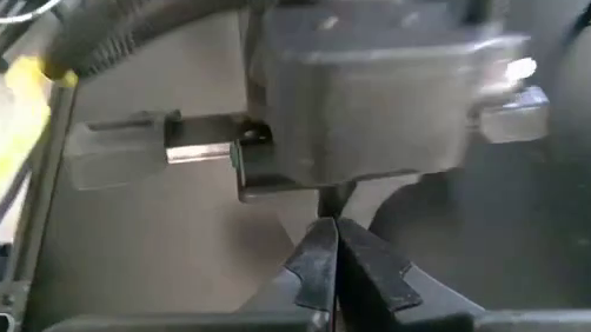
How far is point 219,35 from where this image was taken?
0.295 meters

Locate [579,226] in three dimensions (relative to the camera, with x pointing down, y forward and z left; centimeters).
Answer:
(3.4, 20.9, -15.9)

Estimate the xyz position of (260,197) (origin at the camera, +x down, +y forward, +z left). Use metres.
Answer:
(0.012, 0.145, 0.013)

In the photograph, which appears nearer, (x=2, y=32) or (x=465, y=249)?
(x=465, y=249)

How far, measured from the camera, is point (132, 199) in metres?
0.253

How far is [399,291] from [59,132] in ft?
0.959

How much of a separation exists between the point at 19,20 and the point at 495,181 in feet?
5.659

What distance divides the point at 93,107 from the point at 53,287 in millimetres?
129

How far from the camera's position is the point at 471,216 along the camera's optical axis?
0.718 feet

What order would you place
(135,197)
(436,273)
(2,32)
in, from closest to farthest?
(436,273), (135,197), (2,32)

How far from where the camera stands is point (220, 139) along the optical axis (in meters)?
0.148

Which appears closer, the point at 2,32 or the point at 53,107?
the point at 53,107

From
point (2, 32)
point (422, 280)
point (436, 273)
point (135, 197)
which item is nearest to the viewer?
point (422, 280)

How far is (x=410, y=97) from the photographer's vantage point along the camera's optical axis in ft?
0.290

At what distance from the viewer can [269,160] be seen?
0.141 m

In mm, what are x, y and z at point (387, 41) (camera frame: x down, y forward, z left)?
(-29, 87, -21)

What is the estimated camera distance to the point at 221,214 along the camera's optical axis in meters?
0.241

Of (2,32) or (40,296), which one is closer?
(40,296)

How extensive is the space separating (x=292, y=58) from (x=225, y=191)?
172 mm

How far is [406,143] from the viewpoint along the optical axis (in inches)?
3.72

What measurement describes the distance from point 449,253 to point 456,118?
142 mm

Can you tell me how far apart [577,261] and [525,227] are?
0.030 m

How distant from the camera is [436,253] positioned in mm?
214
